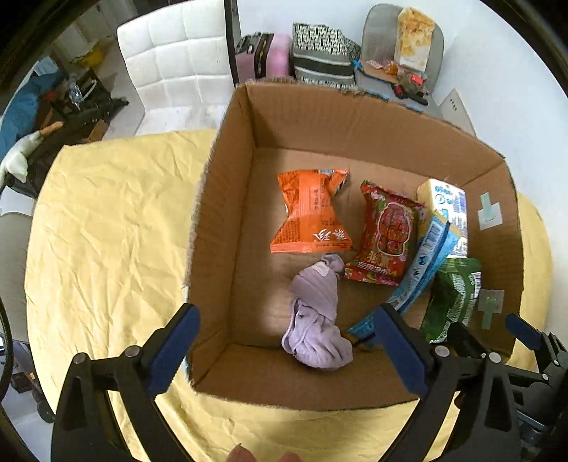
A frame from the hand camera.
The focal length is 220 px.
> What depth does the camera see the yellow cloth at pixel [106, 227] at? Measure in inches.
9.3in
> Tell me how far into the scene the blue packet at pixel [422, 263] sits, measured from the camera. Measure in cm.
18.3cm
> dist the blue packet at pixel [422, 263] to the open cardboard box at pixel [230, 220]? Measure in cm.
19.0cm
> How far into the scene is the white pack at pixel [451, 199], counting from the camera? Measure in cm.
20.1cm
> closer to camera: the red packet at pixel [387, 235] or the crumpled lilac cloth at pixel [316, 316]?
the crumpled lilac cloth
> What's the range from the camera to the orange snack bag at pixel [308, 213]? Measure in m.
0.203m
